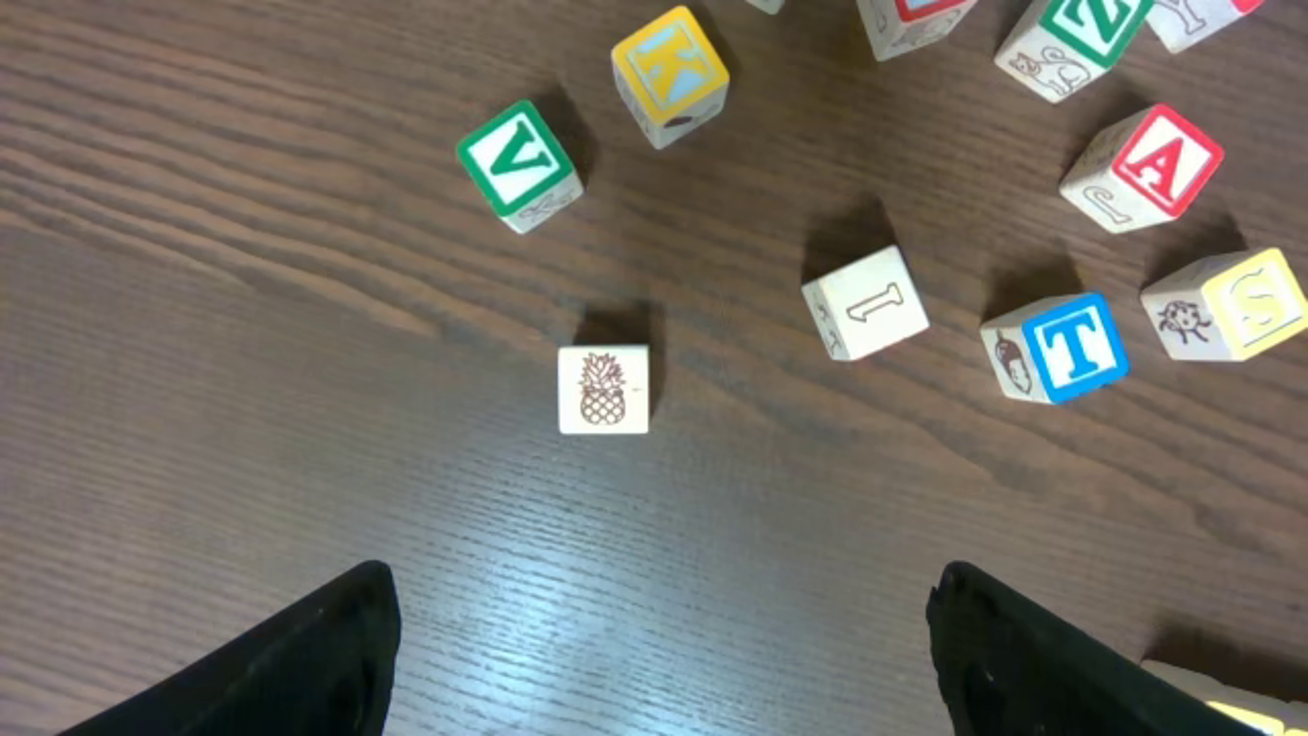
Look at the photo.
> Please compute the straight-line distance between the white blue-L cube at (1055, 350) and the pineapple block at (601, 369). (Unit: inches)
6.0 in
> What is the depth value of the green-lettered cube at (520, 166), in inches?
8.7 in
> To grasp the green-lettered cube at (520, 166), what opening width is needed, in inches?
1.2 in
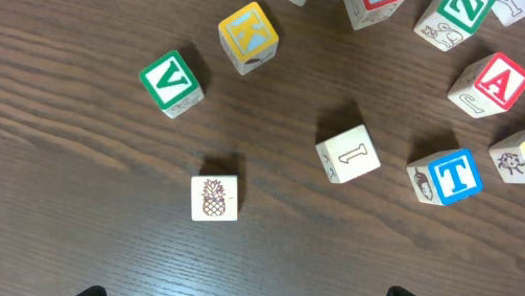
> Please compute the straight-line distance between the white blue-L cube at (445, 177) and the green-lettered cube at (169, 81). (Unit: inches)
7.6 in
> What is the depth value of the green-lettered cube at (169, 81), in inches?
8.7 in
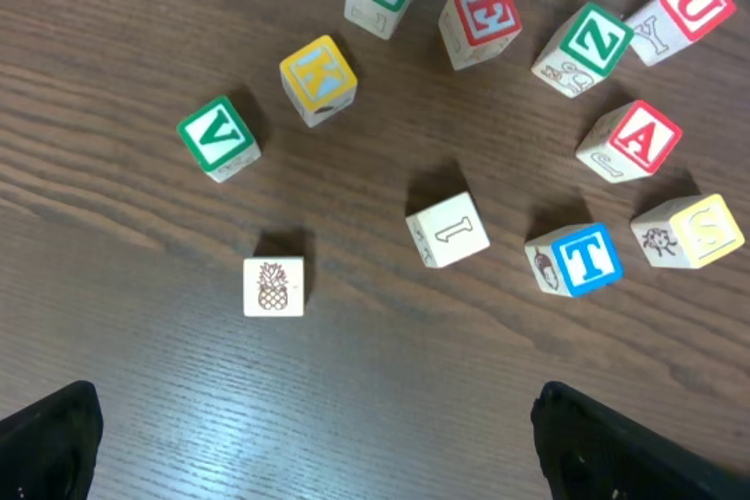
> Please compute the straight-line distance between the green-lettered cube at (215, 134) and the pineapple block at (274, 272). (Unit: inches)
3.0 in
> What is the depth value of the yellow-topped cube at (320, 82), in inches?
9.0 in
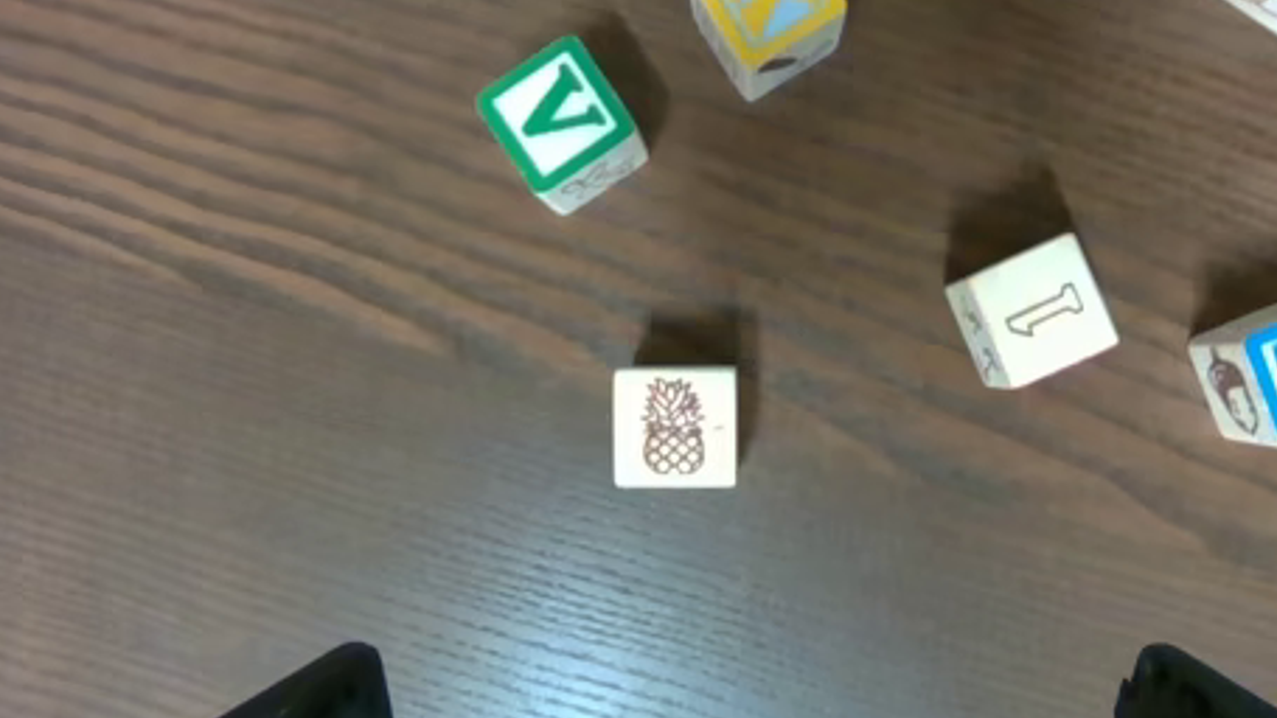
> Please compute the straight-line distance between the yellow-topped cube at (770, 4) and the pineapple block at (674, 433). (Unit: inches)
4.3 in
> What is the depth value of the yellow-topped cube at (770, 4), in inches?
8.8 in
